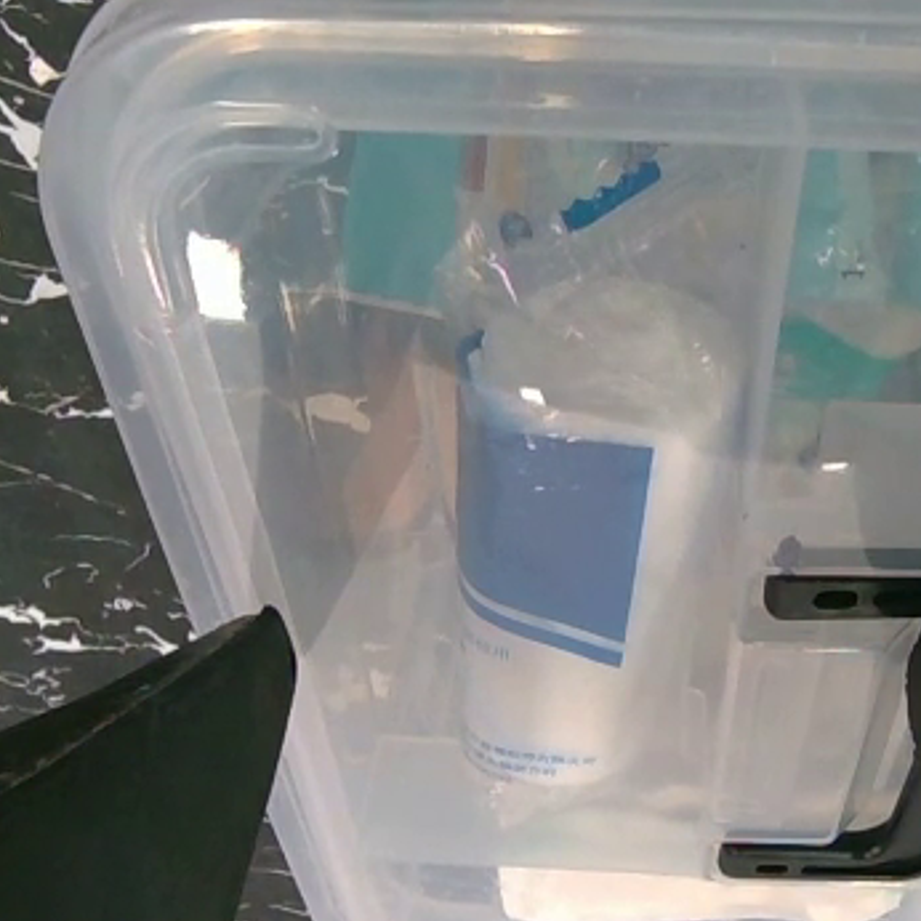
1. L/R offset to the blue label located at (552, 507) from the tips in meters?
Left: 0.005 m
